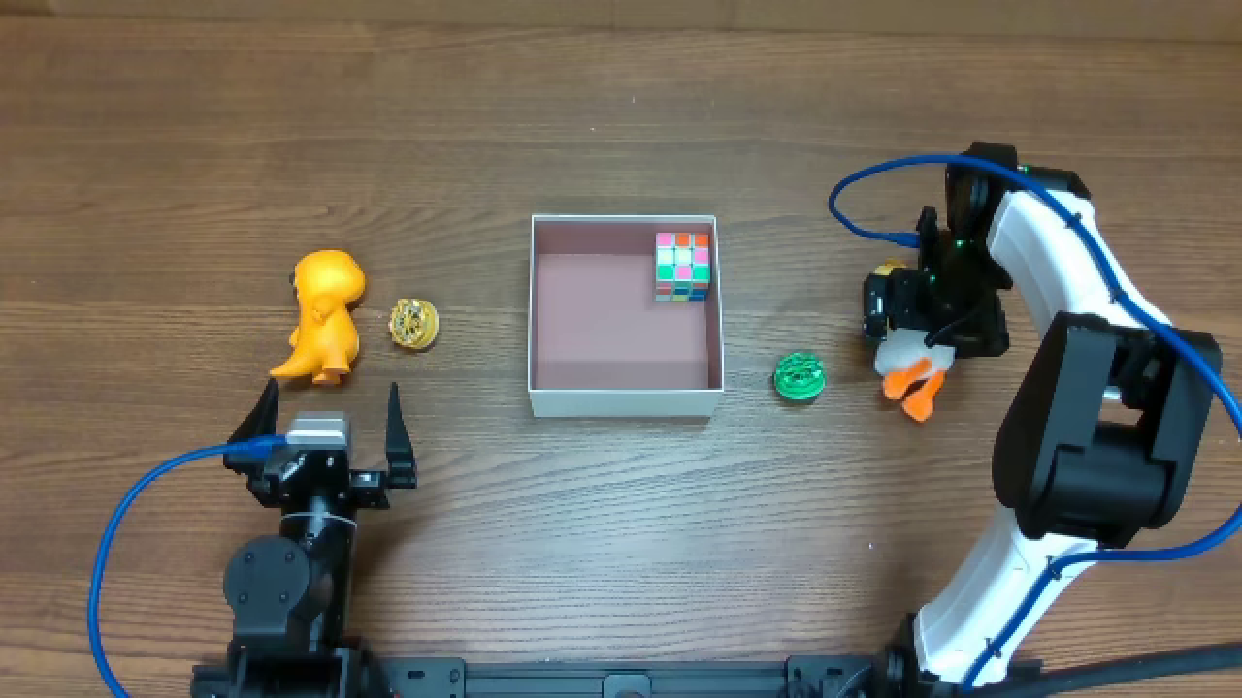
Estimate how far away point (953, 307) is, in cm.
80.4
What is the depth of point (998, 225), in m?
0.67
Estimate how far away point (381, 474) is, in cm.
69.7
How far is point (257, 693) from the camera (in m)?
0.62
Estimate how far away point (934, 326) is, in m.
0.83
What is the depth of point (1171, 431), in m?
0.51
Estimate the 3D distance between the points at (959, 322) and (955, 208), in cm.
14.2
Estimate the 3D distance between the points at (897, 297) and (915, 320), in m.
0.03
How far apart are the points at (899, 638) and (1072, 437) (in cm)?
30.0
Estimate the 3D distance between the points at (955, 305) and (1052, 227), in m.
0.18
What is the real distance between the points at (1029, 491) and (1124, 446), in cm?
6.3
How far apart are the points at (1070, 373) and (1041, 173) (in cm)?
24.9
